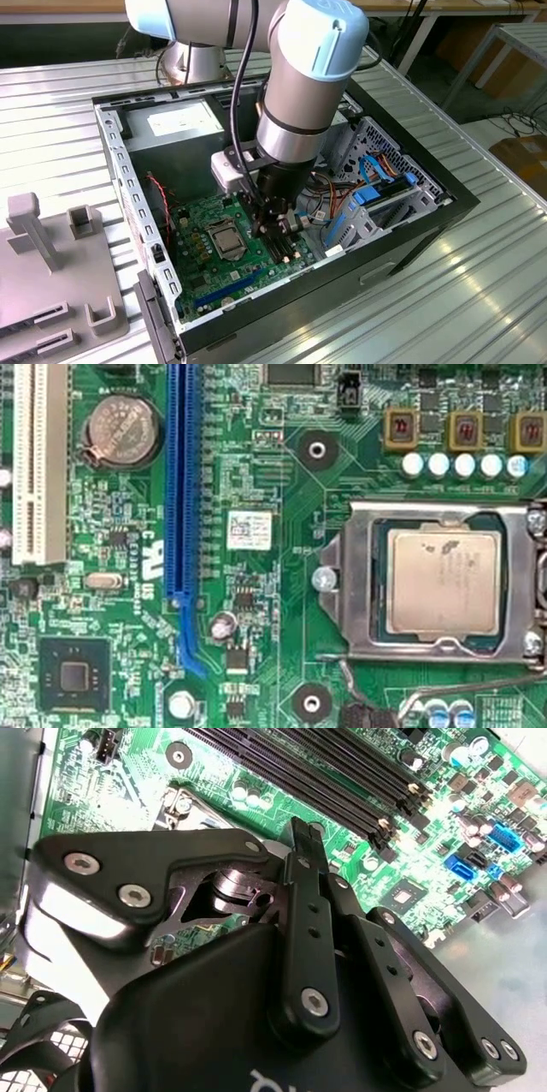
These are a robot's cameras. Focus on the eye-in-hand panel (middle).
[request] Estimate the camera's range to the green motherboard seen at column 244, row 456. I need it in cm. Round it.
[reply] It's 19 cm away.
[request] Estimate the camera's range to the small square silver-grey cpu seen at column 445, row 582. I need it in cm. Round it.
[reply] It's 18 cm away.
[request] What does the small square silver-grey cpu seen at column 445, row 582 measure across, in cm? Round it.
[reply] About 3 cm across.
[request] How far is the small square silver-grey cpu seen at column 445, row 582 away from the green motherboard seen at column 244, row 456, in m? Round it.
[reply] I'd say 0.07 m.
